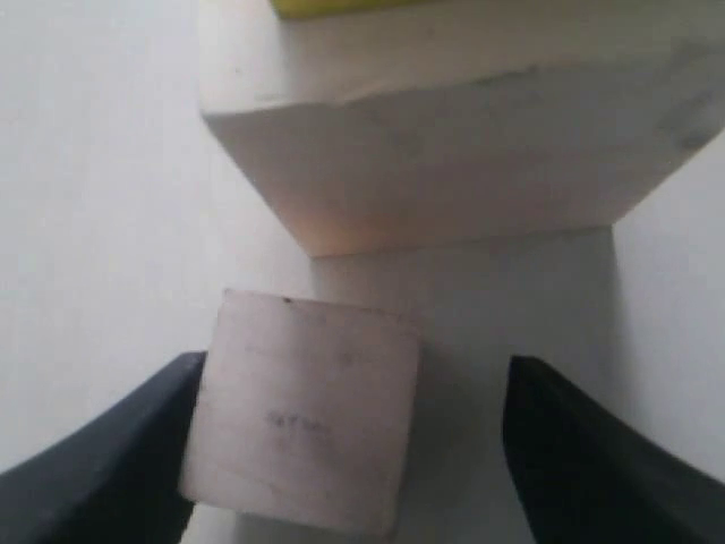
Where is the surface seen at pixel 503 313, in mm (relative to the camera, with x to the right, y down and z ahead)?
(36, 17, 140)

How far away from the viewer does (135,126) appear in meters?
0.165

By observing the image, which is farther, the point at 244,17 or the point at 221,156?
the point at 221,156

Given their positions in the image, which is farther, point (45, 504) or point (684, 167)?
point (684, 167)

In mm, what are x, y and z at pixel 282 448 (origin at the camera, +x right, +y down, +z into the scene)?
(-14, 36, 99)

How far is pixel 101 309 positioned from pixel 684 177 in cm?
15.7

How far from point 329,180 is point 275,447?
0.048m

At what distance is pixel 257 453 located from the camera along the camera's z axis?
9.9 centimetres

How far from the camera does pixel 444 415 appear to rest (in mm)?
135

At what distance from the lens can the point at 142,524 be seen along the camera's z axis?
0.084 m

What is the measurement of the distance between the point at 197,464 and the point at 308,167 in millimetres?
56

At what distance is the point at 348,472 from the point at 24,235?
11.9cm

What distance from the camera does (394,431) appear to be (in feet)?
0.322

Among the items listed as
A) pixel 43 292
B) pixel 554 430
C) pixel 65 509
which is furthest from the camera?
pixel 43 292

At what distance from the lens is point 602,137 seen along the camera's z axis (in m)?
0.090

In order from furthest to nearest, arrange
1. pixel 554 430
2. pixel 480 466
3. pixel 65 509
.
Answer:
pixel 480 466 > pixel 554 430 > pixel 65 509

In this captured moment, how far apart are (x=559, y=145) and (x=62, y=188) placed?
0.451 feet

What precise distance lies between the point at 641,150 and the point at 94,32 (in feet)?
0.527

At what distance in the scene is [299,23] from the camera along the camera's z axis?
7.7 cm

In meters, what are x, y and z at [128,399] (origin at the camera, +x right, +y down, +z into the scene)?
(-0.038, 0.025, 0.093)

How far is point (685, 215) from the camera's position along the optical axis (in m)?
0.143

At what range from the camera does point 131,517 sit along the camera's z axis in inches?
3.14
